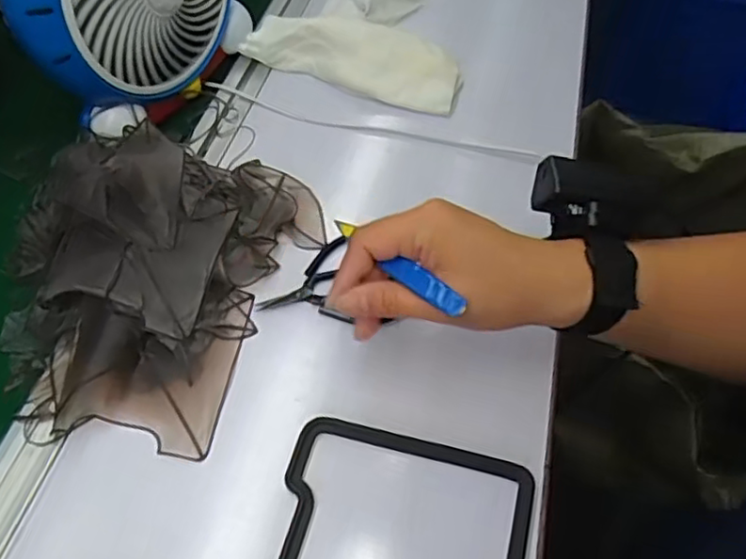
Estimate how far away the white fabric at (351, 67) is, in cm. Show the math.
Opposite edges: (257, 26), (458, 90)
Real size ≈ 20.5 cm
Size in pixels = sqrt((458 - 257)^2 + (90 - 26)^2) = 211 px
Focal length ≈ 640 px
Distance from the camera = focal length * real size / size in pixels = 640 * 20.5 / 211 = 62.2 cm
